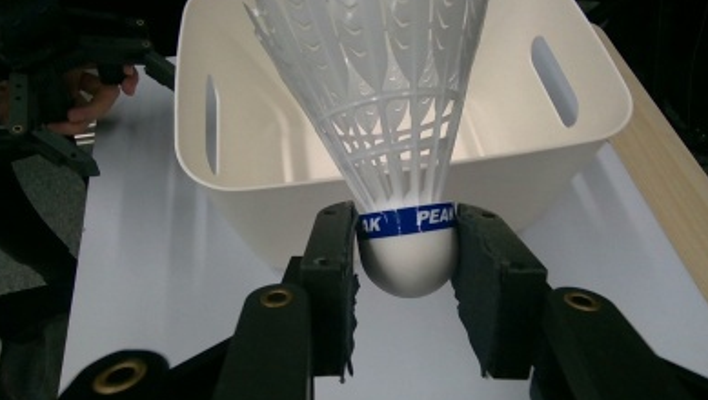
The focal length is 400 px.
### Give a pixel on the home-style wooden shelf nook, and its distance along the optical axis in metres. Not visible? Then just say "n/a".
n/a

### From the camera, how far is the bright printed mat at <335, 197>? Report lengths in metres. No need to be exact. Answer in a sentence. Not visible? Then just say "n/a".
n/a

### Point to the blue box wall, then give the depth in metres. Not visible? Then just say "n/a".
n/a

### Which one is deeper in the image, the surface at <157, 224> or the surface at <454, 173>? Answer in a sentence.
The surface at <157, 224> is the farther one.

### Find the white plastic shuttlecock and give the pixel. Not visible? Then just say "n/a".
<390, 124>

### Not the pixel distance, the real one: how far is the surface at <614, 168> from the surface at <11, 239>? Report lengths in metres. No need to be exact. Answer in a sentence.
That's roughly 0.70m.

